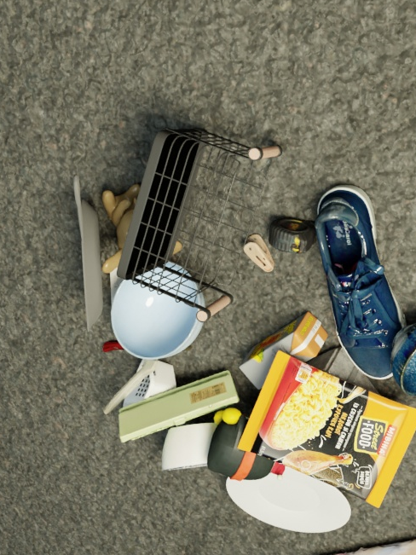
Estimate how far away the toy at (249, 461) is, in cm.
118.6
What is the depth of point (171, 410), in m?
1.187
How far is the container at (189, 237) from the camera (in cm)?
106.1
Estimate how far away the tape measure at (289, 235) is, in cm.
110.6
